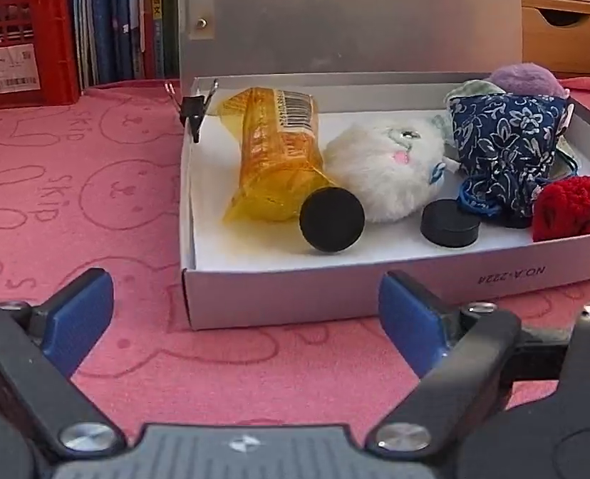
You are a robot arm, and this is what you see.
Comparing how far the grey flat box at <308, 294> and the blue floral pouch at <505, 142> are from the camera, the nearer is the grey flat box.
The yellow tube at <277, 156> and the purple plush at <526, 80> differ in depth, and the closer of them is the yellow tube.
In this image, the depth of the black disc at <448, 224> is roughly 282 millimetres.
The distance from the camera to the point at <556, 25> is 495 millimetres.
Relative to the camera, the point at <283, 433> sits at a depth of 66 millimetres.
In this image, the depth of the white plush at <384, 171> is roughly 278 millimetres.
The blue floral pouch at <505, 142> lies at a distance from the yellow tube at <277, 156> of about 138 millimetres.
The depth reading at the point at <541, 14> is 489 millimetres.
